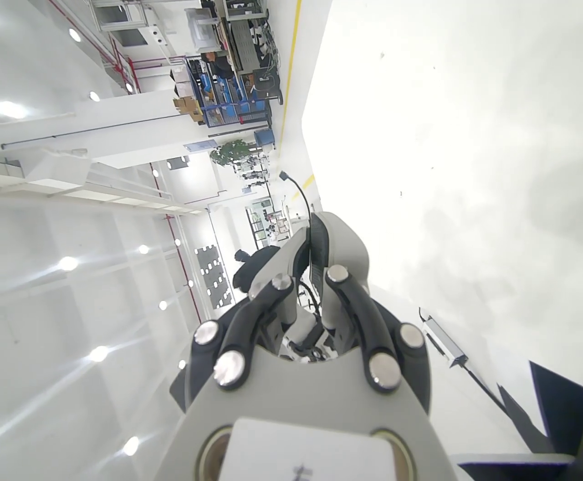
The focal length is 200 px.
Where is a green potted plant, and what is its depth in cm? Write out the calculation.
Location: (235, 150)
Edge pixels: (211, 159), (249, 146)
Size in pixels = √((249 - 211)² + (159 - 146)²) = 40 px
Real size ≈ 117.0 cm
Distance from the camera = focal length × real size / size in pixels = 200 × 117.0 / 40 = 585.0 cm
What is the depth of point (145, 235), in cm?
617.9
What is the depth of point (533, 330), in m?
0.200
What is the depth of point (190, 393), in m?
0.059
